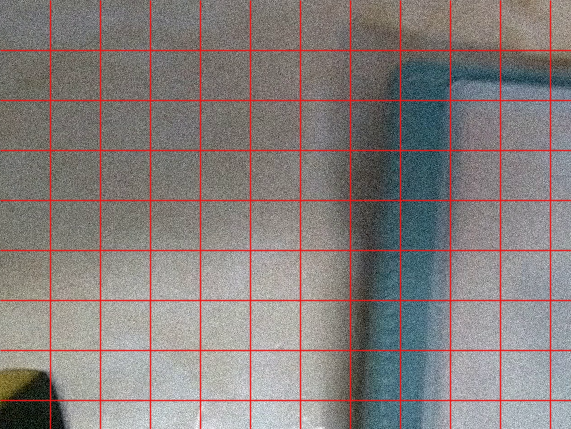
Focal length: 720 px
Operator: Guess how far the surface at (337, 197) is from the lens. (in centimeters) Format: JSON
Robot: {"value_cm": 15.2}
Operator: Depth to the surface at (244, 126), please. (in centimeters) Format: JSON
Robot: {"value_cm": 14.5}
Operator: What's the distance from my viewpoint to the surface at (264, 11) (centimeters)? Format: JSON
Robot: {"value_cm": 14.2}
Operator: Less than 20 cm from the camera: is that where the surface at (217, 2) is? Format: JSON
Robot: {"value": true}
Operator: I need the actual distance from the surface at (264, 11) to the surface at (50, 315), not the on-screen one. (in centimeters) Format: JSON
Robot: {"value_cm": 7.2}
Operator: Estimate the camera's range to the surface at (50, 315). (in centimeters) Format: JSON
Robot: {"value_cm": 14.1}
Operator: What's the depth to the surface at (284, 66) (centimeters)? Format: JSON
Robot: {"value_cm": 14.5}
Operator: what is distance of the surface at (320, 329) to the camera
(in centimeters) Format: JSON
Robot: {"value_cm": 15.5}
